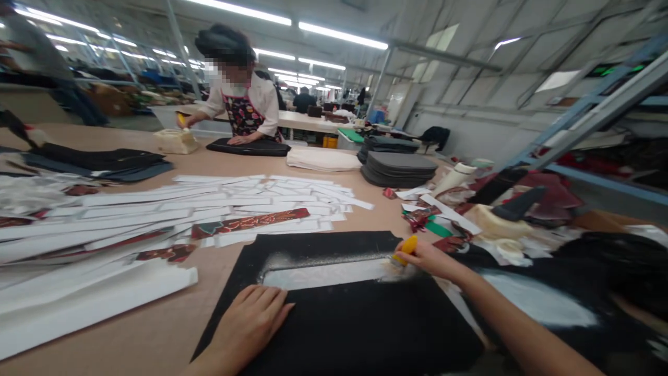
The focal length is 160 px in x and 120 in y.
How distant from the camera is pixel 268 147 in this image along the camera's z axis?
96.6 centimetres

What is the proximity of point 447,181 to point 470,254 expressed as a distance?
1.250 feet

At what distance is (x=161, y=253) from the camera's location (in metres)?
0.335

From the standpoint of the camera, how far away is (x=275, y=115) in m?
1.011

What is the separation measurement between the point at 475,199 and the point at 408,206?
296 mm

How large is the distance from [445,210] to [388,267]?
0.396 metres

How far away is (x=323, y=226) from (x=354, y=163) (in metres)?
0.586

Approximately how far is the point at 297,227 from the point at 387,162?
52.7cm

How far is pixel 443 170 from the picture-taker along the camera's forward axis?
41.27 inches

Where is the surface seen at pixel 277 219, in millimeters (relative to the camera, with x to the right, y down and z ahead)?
(-168, 112, 472)

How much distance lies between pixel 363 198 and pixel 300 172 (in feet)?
1.147

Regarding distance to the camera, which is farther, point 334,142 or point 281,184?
point 334,142

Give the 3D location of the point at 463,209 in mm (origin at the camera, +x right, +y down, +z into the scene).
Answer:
(492, 97, 632)

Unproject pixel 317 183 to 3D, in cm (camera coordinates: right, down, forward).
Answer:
(-7.8, -4.0, 70.0)

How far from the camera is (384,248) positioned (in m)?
0.432

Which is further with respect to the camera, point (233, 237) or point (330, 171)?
point (330, 171)

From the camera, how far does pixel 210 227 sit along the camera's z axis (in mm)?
403

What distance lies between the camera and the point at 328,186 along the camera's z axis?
68.3 centimetres

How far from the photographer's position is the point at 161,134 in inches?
28.42

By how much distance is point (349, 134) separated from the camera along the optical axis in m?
2.022

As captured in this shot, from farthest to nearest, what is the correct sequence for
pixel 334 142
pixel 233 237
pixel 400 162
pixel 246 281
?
pixel 334 142
pixel 400 162
pixel 233 237
pixel 246 281

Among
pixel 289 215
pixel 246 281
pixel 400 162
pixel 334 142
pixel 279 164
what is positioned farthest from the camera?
pixel 334 142
